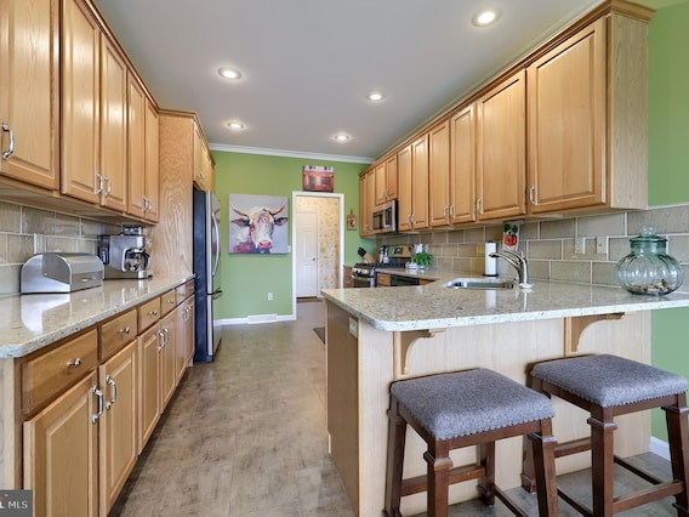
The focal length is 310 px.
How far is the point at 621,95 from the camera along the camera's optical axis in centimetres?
164

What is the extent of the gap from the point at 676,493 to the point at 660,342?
30.1 inches

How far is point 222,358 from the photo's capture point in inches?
125

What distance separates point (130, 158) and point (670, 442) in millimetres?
3240

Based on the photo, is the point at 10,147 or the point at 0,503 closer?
the point at 0,503

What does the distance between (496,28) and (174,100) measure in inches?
113

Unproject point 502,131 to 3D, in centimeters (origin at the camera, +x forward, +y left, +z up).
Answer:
(228, -115, 92)

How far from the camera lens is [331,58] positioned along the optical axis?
2423 mm

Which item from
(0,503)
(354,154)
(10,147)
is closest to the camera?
(0,503)

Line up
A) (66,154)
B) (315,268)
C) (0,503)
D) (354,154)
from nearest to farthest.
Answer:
(0,503), (66,154), (354,154), (315,268)

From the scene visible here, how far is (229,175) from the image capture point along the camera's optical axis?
4.48 m

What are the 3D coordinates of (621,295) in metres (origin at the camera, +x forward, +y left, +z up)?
(1.47, -1.28, -0.17)

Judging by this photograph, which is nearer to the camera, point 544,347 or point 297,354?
point 544,347

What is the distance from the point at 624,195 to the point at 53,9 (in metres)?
2.81

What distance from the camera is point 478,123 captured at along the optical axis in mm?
2521

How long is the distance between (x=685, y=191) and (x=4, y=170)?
2.92m

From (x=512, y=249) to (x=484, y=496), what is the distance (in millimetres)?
1802

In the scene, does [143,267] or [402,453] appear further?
[143,267]

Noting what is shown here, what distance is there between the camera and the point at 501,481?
1452mm

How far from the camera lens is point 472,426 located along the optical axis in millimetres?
941

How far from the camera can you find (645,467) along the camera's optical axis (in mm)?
1623

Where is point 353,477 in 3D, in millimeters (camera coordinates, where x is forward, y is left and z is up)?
(1307, -36, -922)

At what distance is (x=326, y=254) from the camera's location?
7.54 meters
